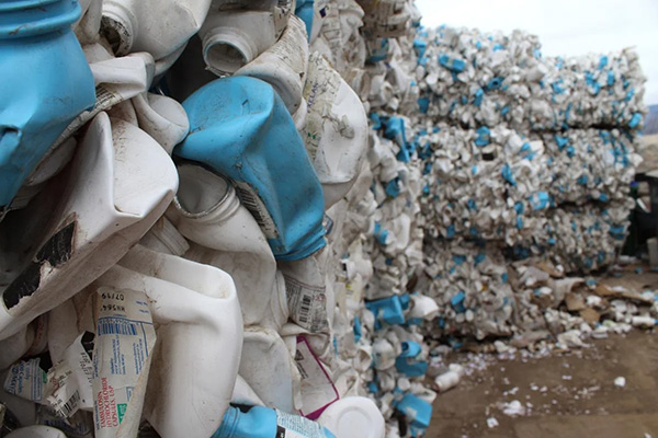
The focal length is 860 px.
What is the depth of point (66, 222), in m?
0.43
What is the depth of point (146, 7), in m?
0.50
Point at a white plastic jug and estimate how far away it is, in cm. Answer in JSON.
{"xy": [228, 243], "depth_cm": 54.3}
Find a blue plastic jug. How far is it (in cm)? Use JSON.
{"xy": [259, 160], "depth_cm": 53.7}
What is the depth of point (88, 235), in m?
0.42
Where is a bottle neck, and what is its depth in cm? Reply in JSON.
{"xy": [205, 196], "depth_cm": 53.6}
